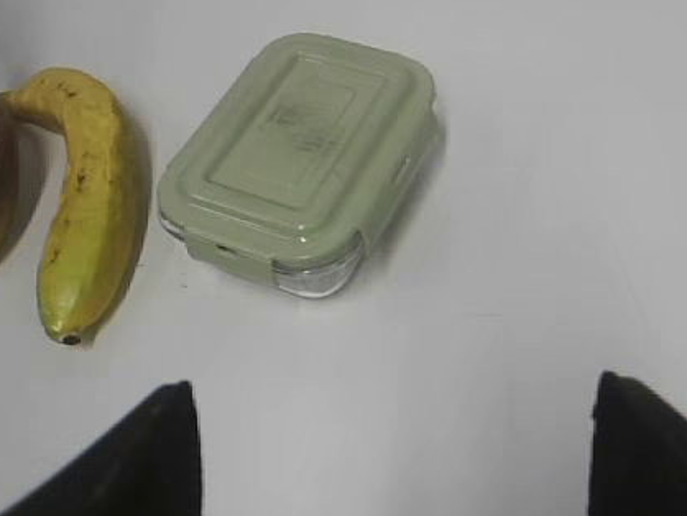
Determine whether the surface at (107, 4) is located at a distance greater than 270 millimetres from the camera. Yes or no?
Yes.
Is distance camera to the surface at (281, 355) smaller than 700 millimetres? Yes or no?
Yes.
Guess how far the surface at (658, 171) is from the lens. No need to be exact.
428 millimetres.
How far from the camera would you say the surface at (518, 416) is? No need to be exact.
358 millimetres.
